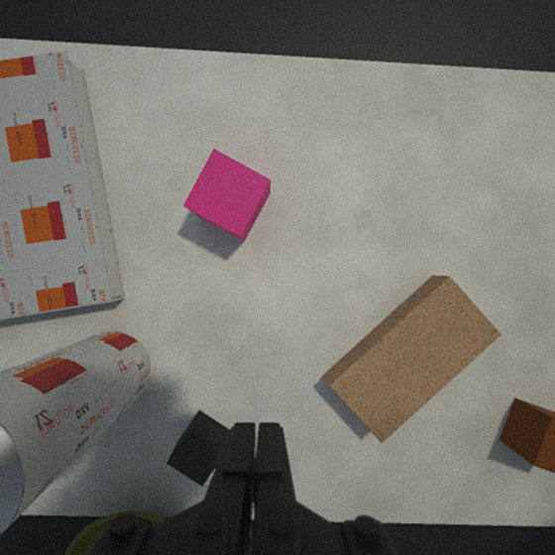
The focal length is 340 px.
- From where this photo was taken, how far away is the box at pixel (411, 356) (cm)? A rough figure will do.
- I'd say 23 cm.
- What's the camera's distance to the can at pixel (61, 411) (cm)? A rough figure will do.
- It's 14 cm away.
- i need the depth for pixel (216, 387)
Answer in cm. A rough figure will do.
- 25 cm, roughly.
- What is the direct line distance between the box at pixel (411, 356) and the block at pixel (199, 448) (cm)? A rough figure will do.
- Approximately 15 cm.
